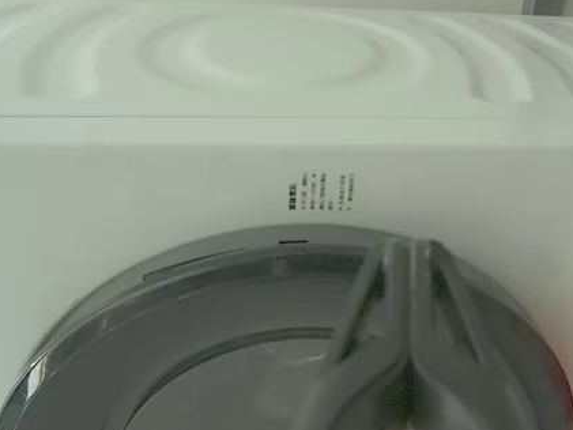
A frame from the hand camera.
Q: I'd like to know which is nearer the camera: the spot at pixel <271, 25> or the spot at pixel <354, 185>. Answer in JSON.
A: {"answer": "spot at pixel <354, 185>"}
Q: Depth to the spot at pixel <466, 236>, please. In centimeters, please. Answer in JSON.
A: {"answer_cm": 47.2}
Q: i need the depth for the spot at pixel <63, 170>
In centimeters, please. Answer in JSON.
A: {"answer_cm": 42.9}
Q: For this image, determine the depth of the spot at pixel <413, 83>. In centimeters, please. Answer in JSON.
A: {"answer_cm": 52.1}
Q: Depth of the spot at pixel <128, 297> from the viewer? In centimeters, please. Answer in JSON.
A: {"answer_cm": 43.8}
